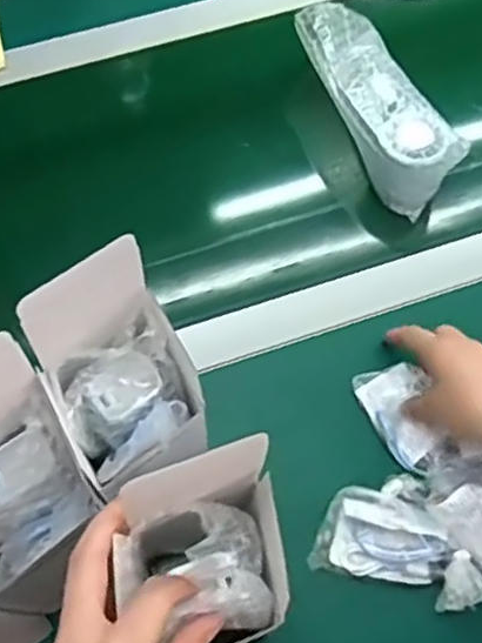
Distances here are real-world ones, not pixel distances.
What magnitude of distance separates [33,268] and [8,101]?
0.231 meters

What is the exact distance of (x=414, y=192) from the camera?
2.122 ft

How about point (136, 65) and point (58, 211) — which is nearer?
point (136, 65)

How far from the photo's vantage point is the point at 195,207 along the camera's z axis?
3.614 feet

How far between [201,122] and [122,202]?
0.158m

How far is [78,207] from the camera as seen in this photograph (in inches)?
40.68

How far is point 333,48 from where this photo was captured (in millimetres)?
665

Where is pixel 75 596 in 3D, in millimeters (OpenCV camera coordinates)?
(-73, 120, 339)

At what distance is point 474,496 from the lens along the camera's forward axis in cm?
54.3

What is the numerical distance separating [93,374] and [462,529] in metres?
0.288

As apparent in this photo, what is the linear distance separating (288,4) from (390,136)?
257 millimetres

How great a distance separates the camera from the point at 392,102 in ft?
2.134

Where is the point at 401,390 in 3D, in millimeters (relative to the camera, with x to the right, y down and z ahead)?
(121, 52, 589)

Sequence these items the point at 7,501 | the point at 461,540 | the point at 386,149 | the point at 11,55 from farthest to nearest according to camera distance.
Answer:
the point at 11,55 → the point at 386,149 → the point at 461,540 → the point at 7,501

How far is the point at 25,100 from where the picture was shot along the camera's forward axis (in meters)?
0.937

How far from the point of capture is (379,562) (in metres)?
0.538

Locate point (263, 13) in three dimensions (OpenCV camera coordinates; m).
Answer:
(0.025, -0.332, 0.798)

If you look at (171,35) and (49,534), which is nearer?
(49,534)

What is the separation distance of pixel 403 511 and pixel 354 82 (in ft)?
1.178

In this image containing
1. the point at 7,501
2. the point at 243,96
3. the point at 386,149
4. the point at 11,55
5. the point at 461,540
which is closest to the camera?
the point at 7,501

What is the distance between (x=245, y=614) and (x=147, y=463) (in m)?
0.089

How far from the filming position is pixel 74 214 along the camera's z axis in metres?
1.036
